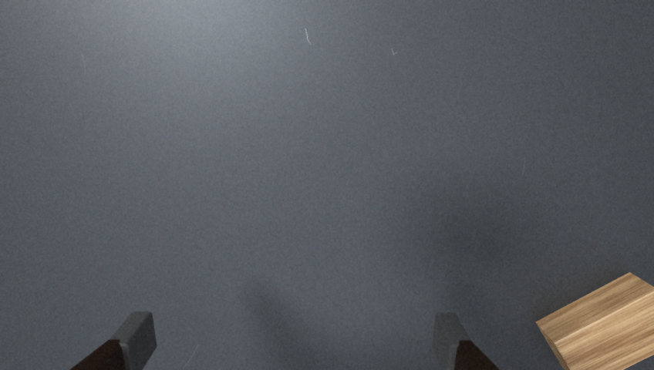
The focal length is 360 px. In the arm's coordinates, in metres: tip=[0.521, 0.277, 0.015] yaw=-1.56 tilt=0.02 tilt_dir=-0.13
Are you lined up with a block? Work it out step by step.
Block: at (604, 327)
Spot straight below the gripper: (305, 244)
Error right in the image ≈ 0.152 m
Error up in the image ≈ -0.036 m
Image right, in the arm's axes = (cos(yaw), sin(yaw)) = (cos(-1.56), sin(-1.56)) = (0.011, -1.000)
Image up, in the arm's axes = (-sin(yaw), cos(yaw)) = (1.000, 0.011)
Move = error right × image right + error up × image up = 0.152 × (0.011, -1.000) + (-0.036) × (1.000, 0.011) = (-0.034, -0.152) m
New position = tip + move = (0.521, 0.277) + (-0.034, -0.152) = (0.487, 0.125) m
Distance to move = √((-0.034)² + (-0.152)²) = 0.156 m
Lined up (within 0.02 m)? 0.156 ≥ 0.02, so no
